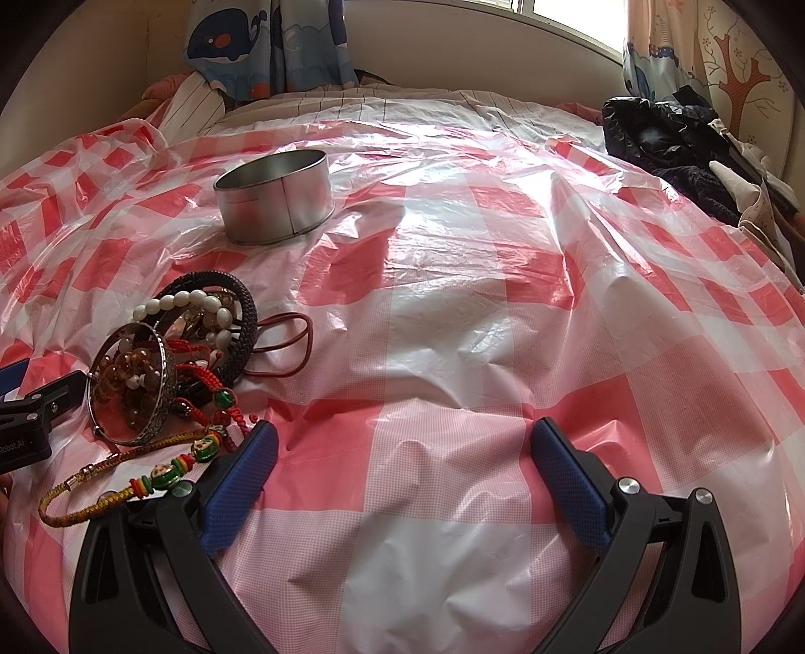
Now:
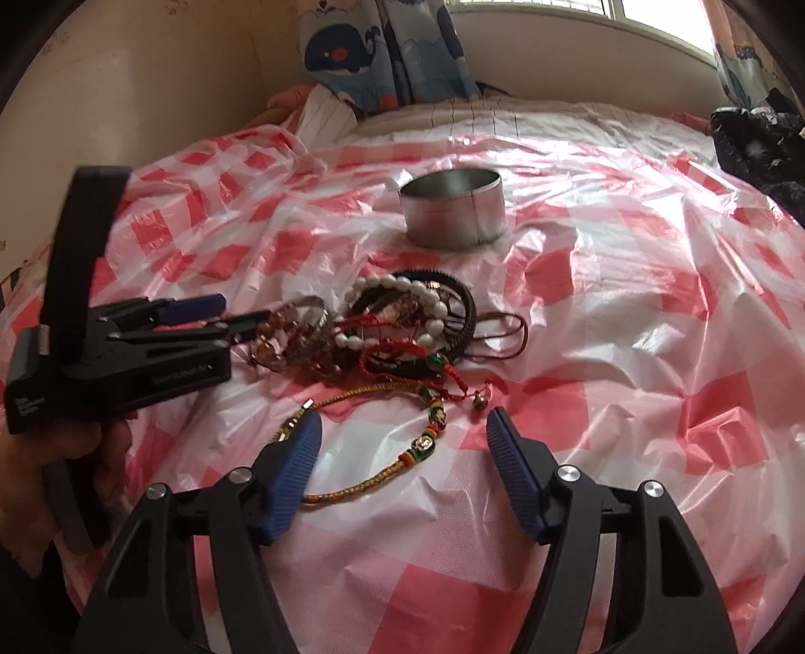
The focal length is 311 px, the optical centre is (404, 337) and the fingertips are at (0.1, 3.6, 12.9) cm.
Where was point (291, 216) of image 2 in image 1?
[115, 222]
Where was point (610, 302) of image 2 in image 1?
[428, 295]
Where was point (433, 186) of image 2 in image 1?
[255, 175]
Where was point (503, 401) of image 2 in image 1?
[285, 429]
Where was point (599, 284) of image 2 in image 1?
[417, 273]
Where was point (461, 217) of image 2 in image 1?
[272, 205]
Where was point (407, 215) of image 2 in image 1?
[221, 209]
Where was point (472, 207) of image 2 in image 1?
[283, 193]
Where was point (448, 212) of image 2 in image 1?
[256, 201]
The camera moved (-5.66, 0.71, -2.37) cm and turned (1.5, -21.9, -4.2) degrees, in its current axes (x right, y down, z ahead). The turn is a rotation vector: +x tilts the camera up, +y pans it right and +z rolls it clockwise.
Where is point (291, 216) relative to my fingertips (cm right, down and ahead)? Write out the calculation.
In image 1: (115, 222)
Lens distortion: too large to triangulate
Depth ≈ 28.9 cm
Right of the camera ≈ -11.7 cm
Down from the camera ≈ -12.5 cm
Offset = (right, down, depth) − fingertips = (-11.7, -12.5, 28.9) − (0.1, 3.6, 12.9) = (-11.8, -16.1, 16.0) cm
Between the fingers? no
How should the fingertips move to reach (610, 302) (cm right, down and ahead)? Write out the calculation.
In image 1: (428, 295)
Lens distortion: too large to triangulate
Depth ≈ 15.7 cm
Right of the camera ≈ 12.4 cm
Down from the camera ≈ -2.1 cm
Offset = (right, down, depth) − fingertips = (12.4, -2.1, 15.7) − (0.1, 3.6, 12.9) = (12.3, -5.7, 2.8) cm
Between the fingers? no
